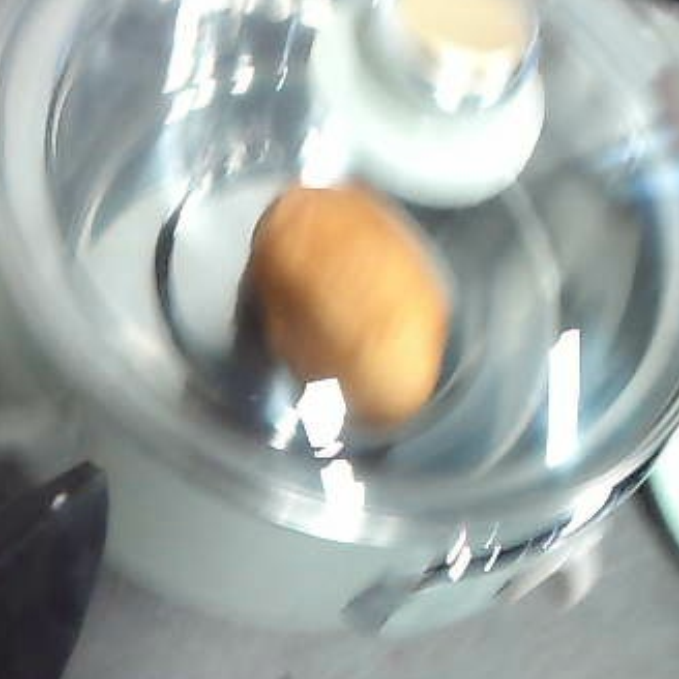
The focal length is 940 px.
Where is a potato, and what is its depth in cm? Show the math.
Position in the image: (348, 288)
Opposite edges: (260, 222), (440, 368)
Size in pixels = √((440 − 260)² + (368 − 222)²) = 232 px
Actual size ≈ 7.9 cm
Distance = focal length × actual size / size in pixels = 940 × 7.9 / 232 = 32.0 cm
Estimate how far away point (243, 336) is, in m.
0.365
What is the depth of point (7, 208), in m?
0.249
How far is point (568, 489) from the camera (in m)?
0.268
